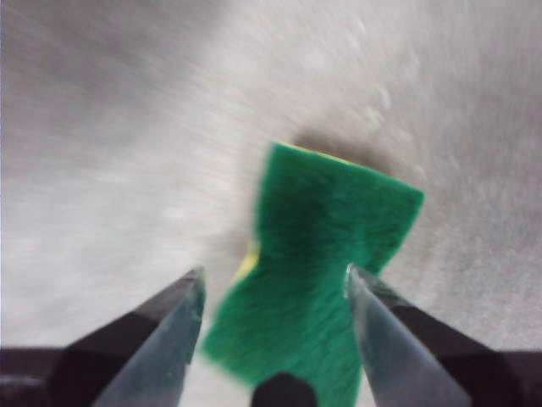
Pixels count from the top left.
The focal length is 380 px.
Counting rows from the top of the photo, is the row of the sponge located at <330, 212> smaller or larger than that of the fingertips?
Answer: Smaller
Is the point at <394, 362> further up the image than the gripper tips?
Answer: No
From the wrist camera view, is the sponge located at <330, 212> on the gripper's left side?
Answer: No
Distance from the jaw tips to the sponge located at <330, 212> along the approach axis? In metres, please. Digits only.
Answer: 0.032
